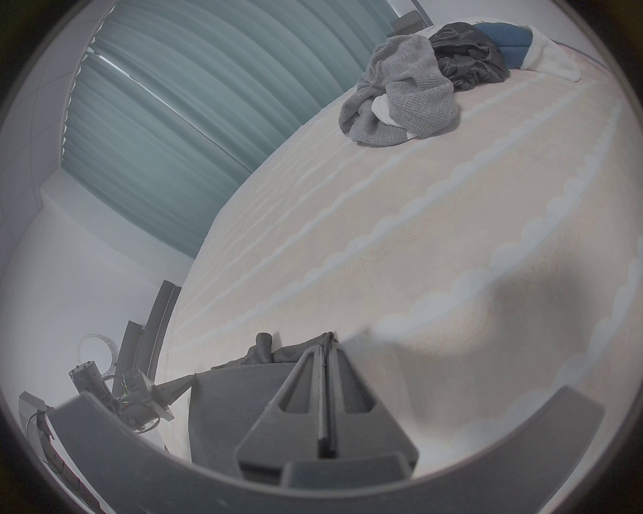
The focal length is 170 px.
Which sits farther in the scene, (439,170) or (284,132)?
(284,132)

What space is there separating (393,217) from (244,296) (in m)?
0.227

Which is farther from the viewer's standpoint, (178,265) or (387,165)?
(178,265)

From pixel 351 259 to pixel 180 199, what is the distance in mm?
2069

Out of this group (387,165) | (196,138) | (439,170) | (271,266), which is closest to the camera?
(439,170)

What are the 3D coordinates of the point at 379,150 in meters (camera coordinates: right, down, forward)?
(0.079, -0.144, 0.203)

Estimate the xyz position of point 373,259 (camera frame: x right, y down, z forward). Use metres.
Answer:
(0.042, 0.002, 0.134)

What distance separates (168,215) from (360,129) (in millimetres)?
2254

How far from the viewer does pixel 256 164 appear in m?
1.333

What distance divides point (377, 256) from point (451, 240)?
0.056 m

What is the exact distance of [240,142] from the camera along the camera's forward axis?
116.2 centimetres

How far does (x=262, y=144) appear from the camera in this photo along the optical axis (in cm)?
120.5

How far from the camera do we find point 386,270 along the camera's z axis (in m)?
0.123

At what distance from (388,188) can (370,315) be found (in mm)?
123

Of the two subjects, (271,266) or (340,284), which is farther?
(271,266)

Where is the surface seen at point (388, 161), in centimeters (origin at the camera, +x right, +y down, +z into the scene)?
(7.9, -11.2, 18.0)

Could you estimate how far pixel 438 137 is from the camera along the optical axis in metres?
0.145

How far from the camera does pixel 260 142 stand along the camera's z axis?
3.910ft

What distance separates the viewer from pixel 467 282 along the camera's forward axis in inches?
3.25

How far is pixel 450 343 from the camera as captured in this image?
0.244 ft

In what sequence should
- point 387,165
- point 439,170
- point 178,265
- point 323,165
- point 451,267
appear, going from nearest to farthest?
point 451,267
point 439,170
point 387,165
point 323,165
point 178,265

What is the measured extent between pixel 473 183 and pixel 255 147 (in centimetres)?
154.1

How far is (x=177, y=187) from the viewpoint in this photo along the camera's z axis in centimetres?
134.0
